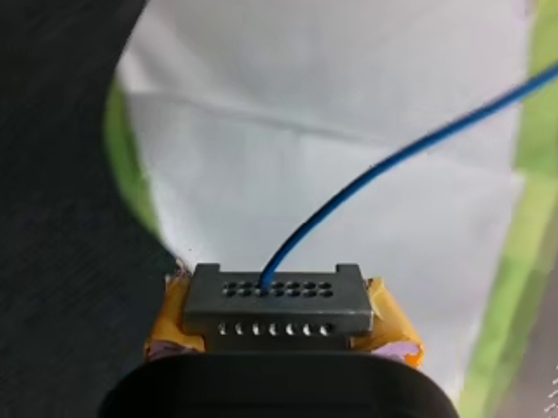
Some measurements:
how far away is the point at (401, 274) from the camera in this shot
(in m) 0.517
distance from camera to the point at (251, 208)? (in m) 0.558
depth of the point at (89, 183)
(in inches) 22.2
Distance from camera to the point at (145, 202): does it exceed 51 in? no
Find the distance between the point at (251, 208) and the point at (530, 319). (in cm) 28.6
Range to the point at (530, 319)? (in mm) 472
